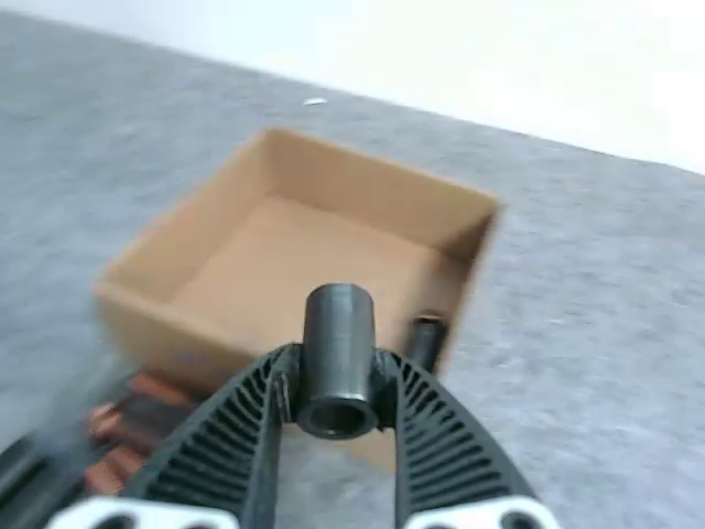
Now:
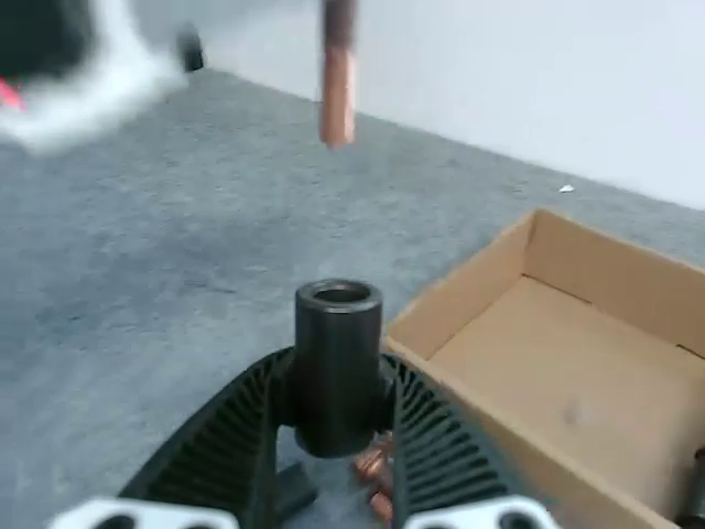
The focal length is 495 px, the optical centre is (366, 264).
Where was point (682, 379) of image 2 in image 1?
[408, 267]
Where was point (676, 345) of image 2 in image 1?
[402, 236]
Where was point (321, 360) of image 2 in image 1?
moved
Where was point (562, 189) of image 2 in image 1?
[306, 101]
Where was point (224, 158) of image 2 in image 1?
out of view
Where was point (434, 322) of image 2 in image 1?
[168, 258]
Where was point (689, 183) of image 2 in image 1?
[419, 87]
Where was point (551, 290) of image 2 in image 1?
[298, 205]
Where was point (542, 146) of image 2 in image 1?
[288, 58]
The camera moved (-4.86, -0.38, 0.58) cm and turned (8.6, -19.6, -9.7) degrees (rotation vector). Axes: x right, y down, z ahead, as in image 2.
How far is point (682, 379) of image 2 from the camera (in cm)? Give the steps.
In image 1: (408, 267)
Lens distortion: small
With the camera's turn undone = (408, 267) rotated by (-8.6, 19.6, 9.7) degrees = (584, 370)
Disparity in x = 584 - 682 = -98 px
Pixels from centre = 584 - 366 = 218 px
Depth = (focal length × move right - pixels from centre × move ahead) / disparity = (495 × (-4.86) - 218 × 0.58) / (-98) = (-2405.7 - 126.44) / (-98) = -2532.14 / (-98) = 25.8 cm
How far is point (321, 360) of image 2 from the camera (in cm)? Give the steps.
In image 1: it moved, so can't triangulate
Depth by eye ≈ 11.0 cm
